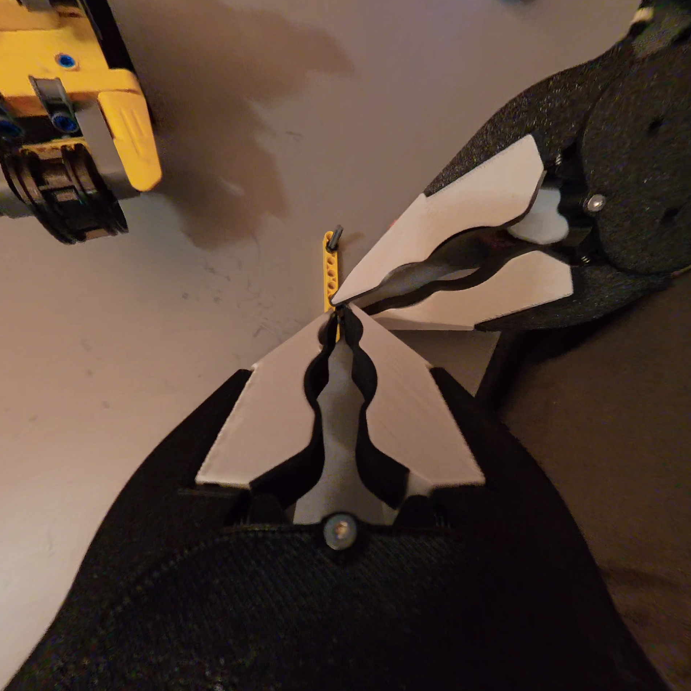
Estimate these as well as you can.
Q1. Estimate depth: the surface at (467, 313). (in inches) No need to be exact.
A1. Close to 5 inches.

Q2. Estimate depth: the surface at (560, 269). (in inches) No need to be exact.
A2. Close to 5 inches.

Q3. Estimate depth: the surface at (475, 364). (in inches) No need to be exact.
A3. Close to 8 inches.

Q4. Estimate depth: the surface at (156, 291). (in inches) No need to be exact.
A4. Close to 6 inches.

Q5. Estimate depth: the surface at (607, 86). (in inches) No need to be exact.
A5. Close to 4 inches.

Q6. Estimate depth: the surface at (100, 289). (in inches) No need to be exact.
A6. Close to 6 inches.

